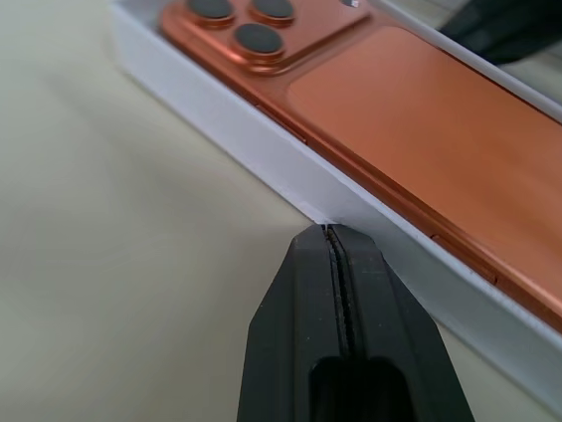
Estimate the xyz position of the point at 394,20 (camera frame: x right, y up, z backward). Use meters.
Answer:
(0.042, 0.070, -0.141)

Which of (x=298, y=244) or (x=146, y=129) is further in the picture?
(x=146, y=129)

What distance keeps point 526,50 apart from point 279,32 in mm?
108

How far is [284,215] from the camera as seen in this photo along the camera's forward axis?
0.339 ft

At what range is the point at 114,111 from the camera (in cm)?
11.4

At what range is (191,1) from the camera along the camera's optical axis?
0.344 ft

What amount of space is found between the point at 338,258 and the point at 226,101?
1.90 inches

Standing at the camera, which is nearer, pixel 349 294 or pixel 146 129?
pixel 349 294

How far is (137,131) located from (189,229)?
0.116ft

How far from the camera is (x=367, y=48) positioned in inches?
4.89

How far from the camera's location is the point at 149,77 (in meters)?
0.112

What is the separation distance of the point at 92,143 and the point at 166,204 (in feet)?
0.089

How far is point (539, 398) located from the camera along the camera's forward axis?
0.090 meters

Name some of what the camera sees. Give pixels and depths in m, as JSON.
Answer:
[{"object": "white box", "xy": [240, 134], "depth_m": 0.100}]

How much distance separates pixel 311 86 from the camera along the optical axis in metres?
0.104

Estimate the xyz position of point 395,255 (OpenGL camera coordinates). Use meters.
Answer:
(0.026, -0.010, -0.090)

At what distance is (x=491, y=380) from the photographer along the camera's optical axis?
0.092 m

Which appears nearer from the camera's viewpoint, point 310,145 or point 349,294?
point 349,294
